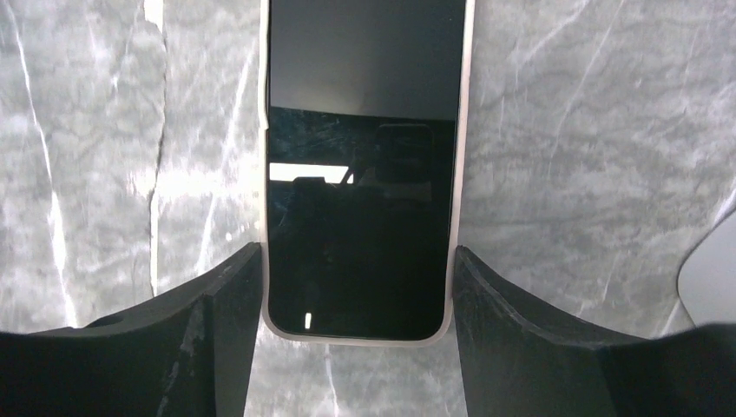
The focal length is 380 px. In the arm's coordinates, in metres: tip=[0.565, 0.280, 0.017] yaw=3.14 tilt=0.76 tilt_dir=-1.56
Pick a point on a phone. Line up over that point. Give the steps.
Phone: pixel (366, 58)
Spot straight below the gripper: (360, 254)
Error right in the picture ~ 0.004 m
Error up in the picture ~ 0.073 m
Picture right, in the arm's axes = (cos(yaw), sin(yaw)) = (cos(3.14), sin(3.14)) = (-1.000, 0.002)
Picture up, in the arm's axes = (-sin(yaw), cos(yaw)) = (-0.002, -1.000)
Move = error right * picture right + error up * picture up = 0.004 * (-1.000, 0.002) + 0.073 * (-0.002, -1.000) = (-0.004, -0.073) m
Goal = tip + move = (0.565, 0.280) + (-0.004, -0.073) = (0.561, 0.207) m
Distance to move = sqrt((-0.004)**2 + (-0.073)**2) = 0.073 m
Lined up to begin with (within 0.02 m)? 0.073 >= 0.02, so no
